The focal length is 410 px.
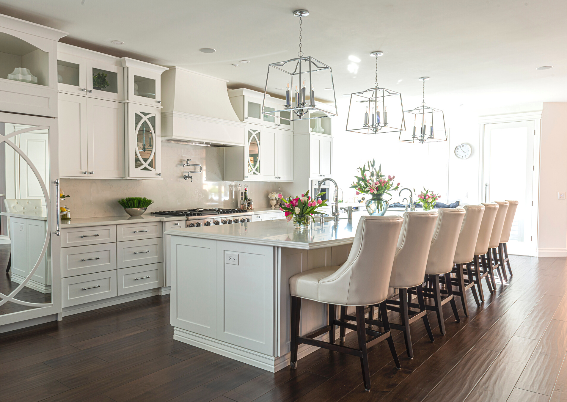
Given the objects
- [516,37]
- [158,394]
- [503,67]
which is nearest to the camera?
[158,394]

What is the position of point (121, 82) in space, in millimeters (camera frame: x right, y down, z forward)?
(-1770, -1295, 4441)

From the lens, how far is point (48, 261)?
3576mm

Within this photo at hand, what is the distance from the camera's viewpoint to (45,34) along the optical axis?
11.5ft

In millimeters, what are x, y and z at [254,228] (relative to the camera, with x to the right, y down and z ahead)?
(-236, 220, 3297)

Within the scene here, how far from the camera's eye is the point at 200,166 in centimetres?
576

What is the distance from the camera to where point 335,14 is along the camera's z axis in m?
3.42

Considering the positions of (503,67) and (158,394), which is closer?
(158,394)

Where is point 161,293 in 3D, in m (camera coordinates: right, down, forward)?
(-1.38, 1.04, 4.60)

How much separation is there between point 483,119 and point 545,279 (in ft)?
11.5

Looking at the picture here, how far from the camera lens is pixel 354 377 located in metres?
2.58

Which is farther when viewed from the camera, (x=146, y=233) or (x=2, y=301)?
(x=146, y=233)

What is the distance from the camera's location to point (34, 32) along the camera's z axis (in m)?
3.45

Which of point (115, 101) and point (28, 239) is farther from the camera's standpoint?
point (115, 101)

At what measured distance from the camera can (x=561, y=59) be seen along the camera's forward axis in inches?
185

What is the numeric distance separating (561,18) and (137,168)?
170 inches

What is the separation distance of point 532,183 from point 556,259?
1.38 m

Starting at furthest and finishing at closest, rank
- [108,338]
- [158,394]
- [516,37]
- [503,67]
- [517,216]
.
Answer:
[517,216] → [503,67] → [516,37] → [108,338] → [158,394]

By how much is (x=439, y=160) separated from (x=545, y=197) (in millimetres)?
2100

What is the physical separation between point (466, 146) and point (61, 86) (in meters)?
7.22

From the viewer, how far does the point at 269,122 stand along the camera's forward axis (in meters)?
6.32

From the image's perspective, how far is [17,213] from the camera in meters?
3.37

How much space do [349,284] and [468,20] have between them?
2639 mm
